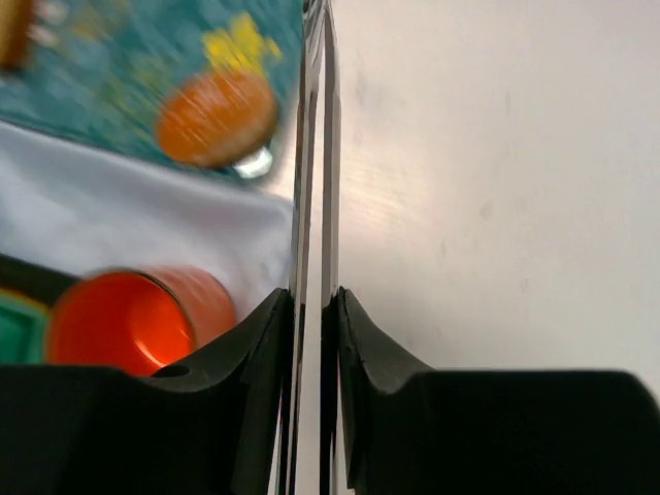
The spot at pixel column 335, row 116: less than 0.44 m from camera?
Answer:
Yes
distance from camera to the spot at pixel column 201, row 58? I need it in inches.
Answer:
11.9 in or so.
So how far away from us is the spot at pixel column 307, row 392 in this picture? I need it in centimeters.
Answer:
Approximately 29.9 cm.
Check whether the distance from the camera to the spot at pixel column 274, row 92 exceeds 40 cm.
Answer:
No
